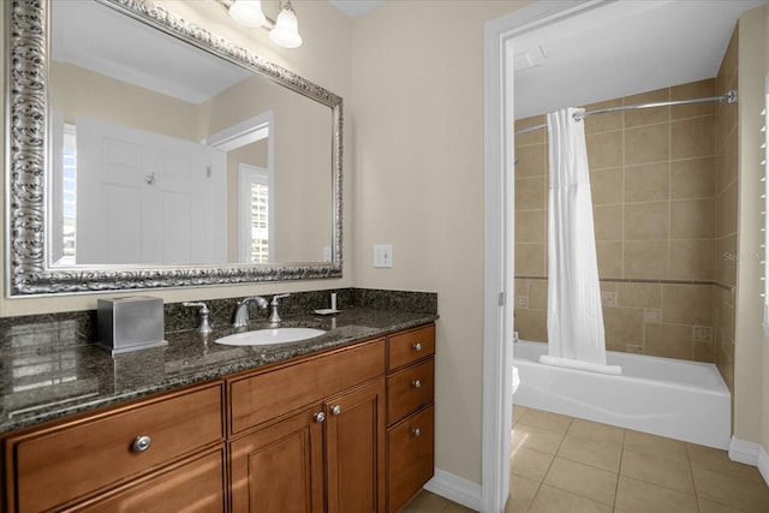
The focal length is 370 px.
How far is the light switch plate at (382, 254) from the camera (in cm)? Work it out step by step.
Endpoints: (382, 244), (382, 268)
Actual size ≈ 12.7 cm
Size in the image = 268 - 244 = 24 px
Distance from the camera = focal length * actual size / size in the image = 370 * 12.7 / 24 = 195.8 cm
